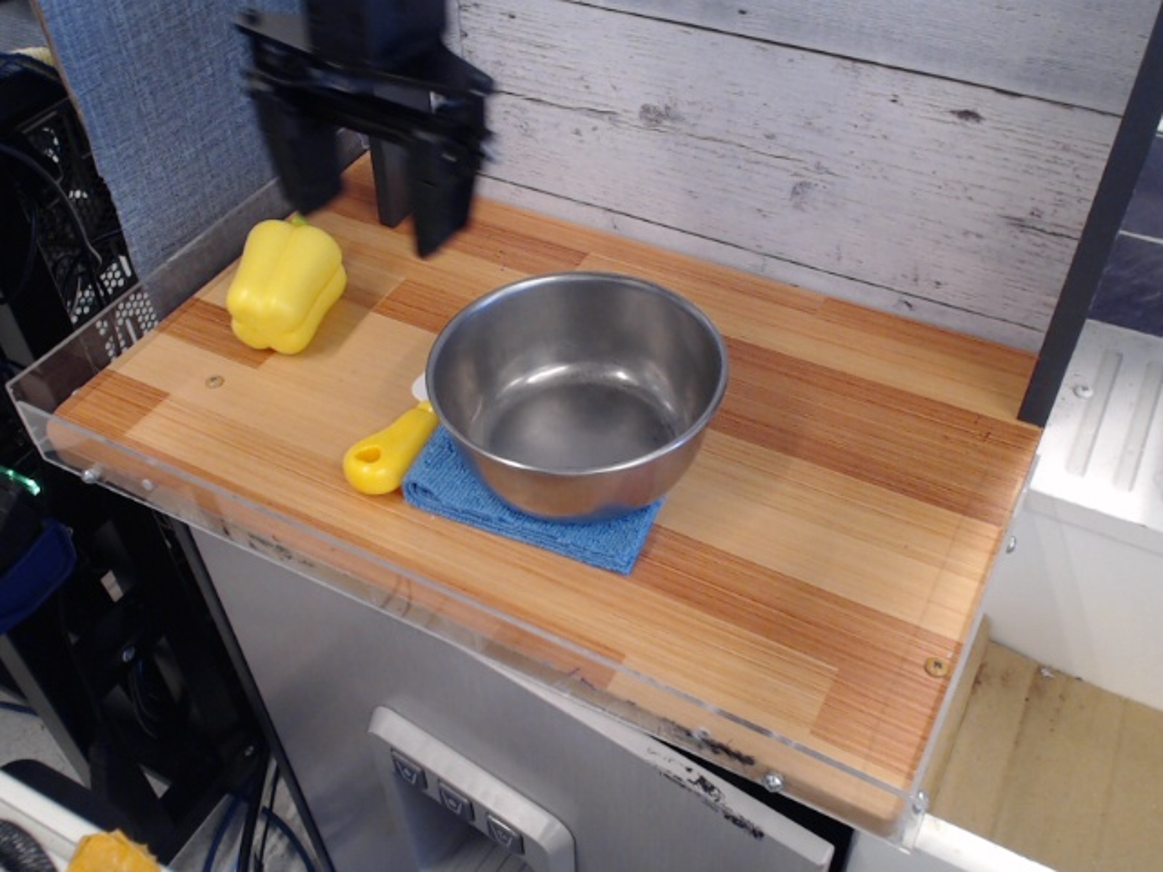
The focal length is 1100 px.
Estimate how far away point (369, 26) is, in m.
0.35
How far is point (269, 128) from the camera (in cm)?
39.5
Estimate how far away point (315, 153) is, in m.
0.41
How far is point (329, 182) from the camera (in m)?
0.42
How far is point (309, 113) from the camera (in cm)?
39.4
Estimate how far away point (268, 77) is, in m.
0.39
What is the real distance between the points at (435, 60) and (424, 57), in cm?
0.5
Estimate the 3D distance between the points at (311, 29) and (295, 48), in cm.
1.4
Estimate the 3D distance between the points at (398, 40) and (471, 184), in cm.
5.5
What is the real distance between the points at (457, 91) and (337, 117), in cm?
5.8
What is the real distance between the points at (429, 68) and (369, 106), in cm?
3.0
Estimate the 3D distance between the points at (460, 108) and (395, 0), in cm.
3.9
